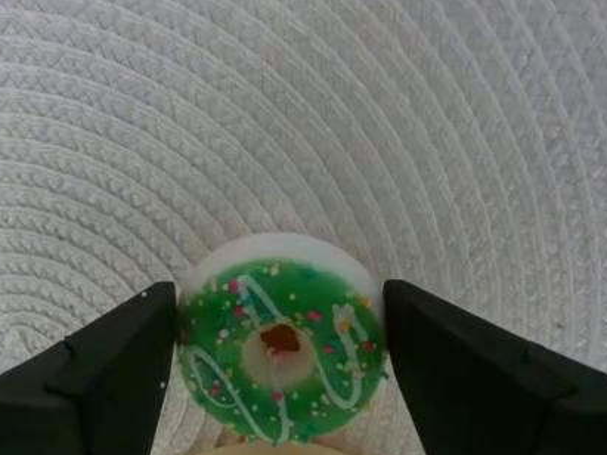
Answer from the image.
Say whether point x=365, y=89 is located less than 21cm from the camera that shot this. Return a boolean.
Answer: True
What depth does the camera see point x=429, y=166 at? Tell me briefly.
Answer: The camera is separated from point x=429, y=166 by 0.105m.
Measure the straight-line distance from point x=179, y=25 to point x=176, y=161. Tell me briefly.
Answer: Straight-line distance, point x=179, y=25 to point x=176, y=161: 0.028m.
